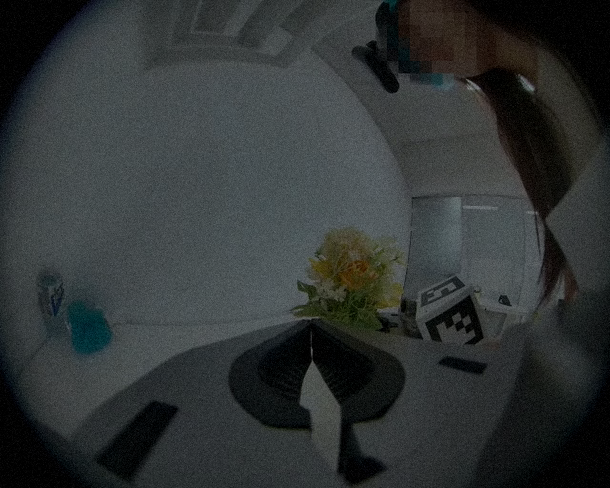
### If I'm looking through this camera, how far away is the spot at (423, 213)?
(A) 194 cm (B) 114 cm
(A)

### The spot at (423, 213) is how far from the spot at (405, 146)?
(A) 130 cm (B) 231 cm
(A)

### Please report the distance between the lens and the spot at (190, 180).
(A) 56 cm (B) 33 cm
(B)

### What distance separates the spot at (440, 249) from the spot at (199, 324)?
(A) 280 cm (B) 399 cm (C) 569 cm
(A)

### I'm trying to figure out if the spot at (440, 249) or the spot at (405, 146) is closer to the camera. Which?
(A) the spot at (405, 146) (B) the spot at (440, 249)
(B)

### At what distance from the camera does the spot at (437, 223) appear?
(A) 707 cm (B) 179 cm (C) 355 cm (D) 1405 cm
(B)

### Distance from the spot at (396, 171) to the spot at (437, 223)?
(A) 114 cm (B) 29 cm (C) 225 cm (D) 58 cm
(A)

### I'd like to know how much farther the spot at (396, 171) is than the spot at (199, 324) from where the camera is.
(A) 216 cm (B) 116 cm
(B)

